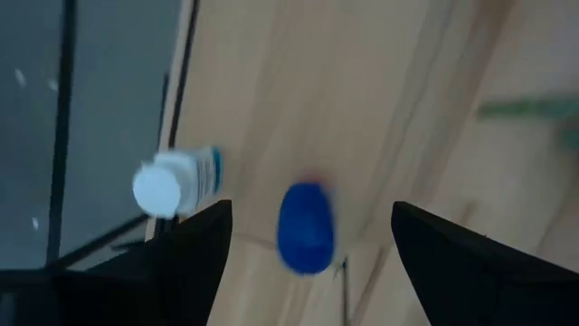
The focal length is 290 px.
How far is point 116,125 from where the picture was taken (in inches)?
43.96

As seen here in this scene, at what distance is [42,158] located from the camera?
3.990 feet

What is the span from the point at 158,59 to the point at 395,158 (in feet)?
3.308

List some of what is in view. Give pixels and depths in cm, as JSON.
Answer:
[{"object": "blue bottle", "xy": [306, 225], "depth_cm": 19.0}, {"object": "white-capped bottle", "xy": [173, 184], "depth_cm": 20.9}]

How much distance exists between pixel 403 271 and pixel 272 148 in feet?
0.665

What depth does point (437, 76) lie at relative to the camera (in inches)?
11.07

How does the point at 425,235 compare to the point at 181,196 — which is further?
the point at 181,196

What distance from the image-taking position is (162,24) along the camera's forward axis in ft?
3.326

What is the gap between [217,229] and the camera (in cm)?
8.7

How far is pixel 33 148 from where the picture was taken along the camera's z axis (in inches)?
47.95

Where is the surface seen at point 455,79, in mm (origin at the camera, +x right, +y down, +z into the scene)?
(157, -83, 279)

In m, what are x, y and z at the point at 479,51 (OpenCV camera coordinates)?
(0.175, -0.107, 0.271)

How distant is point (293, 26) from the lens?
251 millimetres

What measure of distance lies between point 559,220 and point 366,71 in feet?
0.809

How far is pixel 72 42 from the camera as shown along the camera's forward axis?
1074 mm

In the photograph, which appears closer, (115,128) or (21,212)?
(115,128)

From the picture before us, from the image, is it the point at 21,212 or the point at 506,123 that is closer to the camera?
the point at 506,123

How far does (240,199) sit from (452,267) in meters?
0.235
